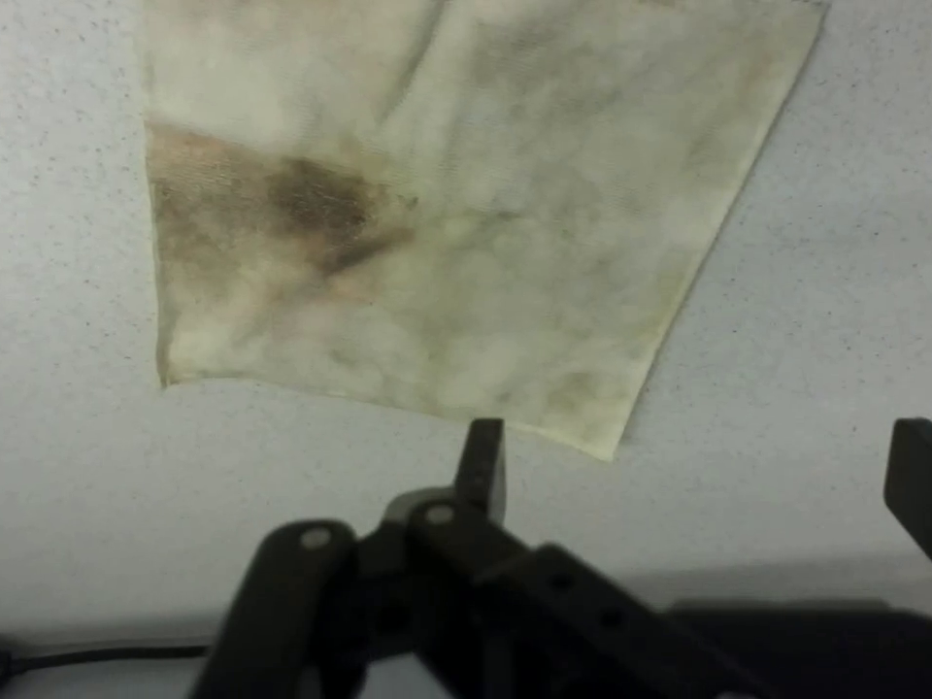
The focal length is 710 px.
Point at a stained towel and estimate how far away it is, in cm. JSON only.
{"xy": [476, 223], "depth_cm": 38.3}
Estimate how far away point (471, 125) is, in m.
0.347
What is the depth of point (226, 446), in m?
0.479
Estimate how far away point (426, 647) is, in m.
0.116
